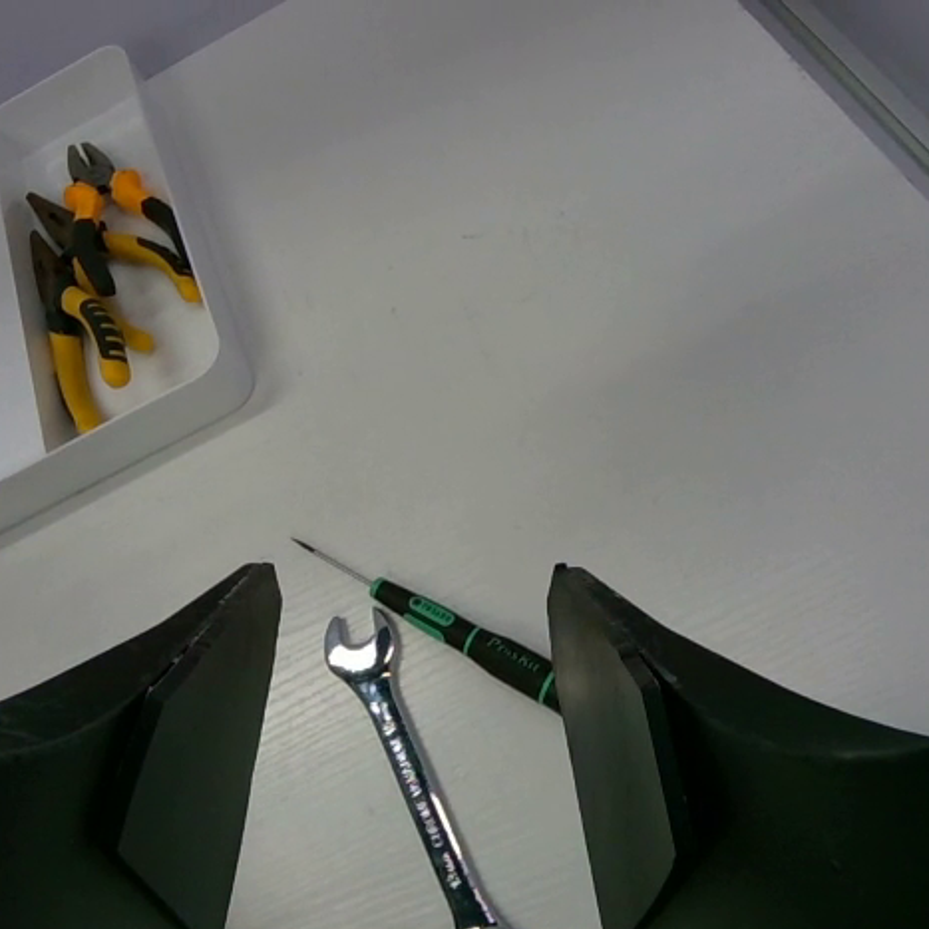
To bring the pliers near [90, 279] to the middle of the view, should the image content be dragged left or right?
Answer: right
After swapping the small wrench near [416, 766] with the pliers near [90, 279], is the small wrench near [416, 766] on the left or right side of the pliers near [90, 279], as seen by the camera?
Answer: left
